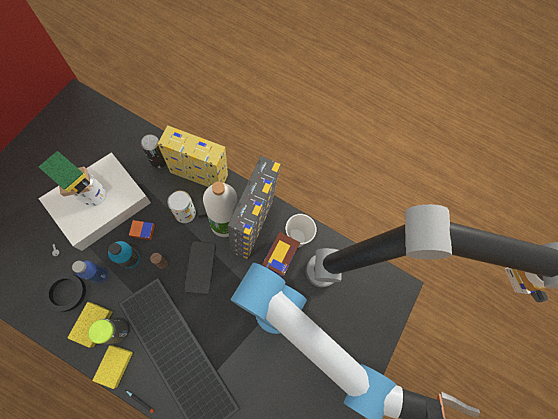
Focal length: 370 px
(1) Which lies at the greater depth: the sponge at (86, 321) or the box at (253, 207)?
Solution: the sponge
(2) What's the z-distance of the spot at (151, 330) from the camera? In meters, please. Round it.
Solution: approx. 1.03 metres
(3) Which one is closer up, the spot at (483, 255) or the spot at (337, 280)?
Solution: the spot at (483, 255)
